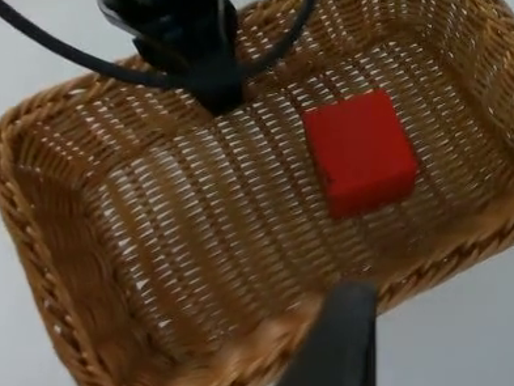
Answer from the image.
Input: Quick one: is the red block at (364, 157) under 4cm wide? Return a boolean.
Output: False
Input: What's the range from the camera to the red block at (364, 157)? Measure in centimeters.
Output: About 49.3cm from the camera.
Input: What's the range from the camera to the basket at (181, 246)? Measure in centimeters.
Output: I'd say 50.6cm.
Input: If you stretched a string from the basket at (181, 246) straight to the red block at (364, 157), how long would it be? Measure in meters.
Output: I get 0.130m.
